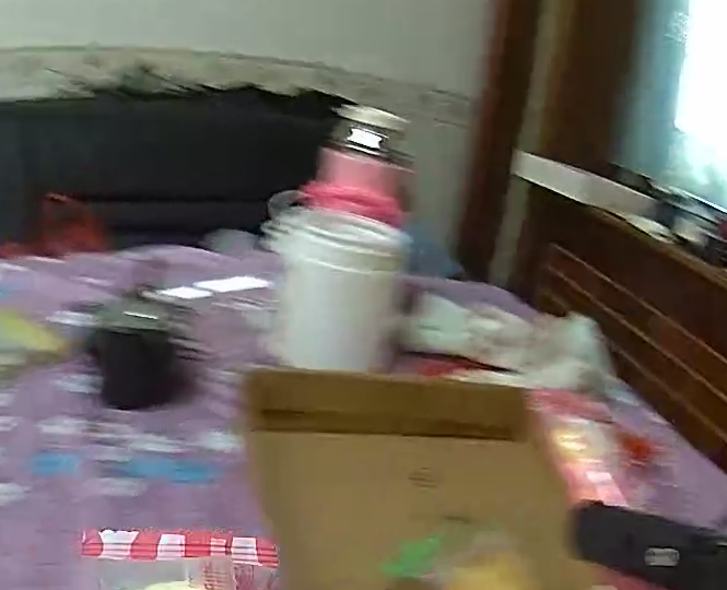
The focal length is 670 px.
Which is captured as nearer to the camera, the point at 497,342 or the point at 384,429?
the point at 384,429

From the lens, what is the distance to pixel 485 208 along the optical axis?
1766 mm

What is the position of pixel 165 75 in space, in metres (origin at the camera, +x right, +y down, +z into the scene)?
(-0.452, -0.573, 1.592)

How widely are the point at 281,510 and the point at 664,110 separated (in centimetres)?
149.8

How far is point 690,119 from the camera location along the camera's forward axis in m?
1.387

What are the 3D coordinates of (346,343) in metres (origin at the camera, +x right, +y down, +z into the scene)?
(-0.013, 0.035, 0.484)

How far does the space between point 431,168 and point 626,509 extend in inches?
72.91

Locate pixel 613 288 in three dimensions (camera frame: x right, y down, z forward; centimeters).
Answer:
(49.1, -3.9, 126.2)

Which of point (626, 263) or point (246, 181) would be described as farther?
point (246, 181)

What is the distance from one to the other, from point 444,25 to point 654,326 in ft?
3.667

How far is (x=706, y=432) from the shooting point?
1.008 m

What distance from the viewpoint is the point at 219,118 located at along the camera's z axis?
1500 mm

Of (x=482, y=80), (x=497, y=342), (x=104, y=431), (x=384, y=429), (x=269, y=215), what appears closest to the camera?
(x=104, y=431)

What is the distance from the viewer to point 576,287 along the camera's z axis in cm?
137.3

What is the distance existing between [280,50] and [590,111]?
77.9cm

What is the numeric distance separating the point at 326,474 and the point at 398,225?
0.889ft

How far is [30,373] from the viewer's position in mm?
409

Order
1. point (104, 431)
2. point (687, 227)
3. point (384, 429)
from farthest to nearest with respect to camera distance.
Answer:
point (687, 227)
point (384, 429)
point (104, 431)

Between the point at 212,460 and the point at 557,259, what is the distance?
47.97 inches

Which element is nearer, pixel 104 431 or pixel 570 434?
pixel 570 434

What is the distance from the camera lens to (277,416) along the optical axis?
0.383 meters

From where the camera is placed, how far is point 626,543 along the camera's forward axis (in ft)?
0.578

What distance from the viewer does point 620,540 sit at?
7.03 inches
